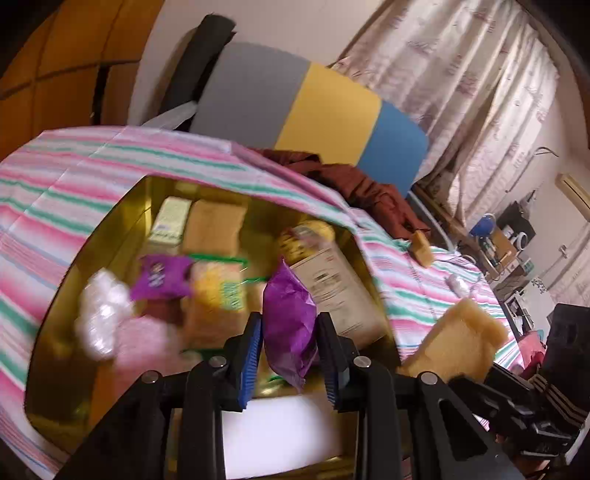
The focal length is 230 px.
Q: Camera-to-packet near (290,325) range? Roughly is fine. Reply in plain English.
A: The camera sees the packet near (290,325) at a depth of 11 centimetres.
Q: Give the depth of the surface at (374,251) relative to the camera. Roughly is fine. Reply in plain English.
A: The camera is separated from the surface at (374,251) by 40 centimetres.
Q: In terms of distance from the camera, by what margin does the box near (121,229) exceed the surface at (295,352)? Roughly is fine. Reply in plain English.
A: The camera's distance to the box near (121,229) is greater than its distance to the surface at (295,352) by 9 centimetres.
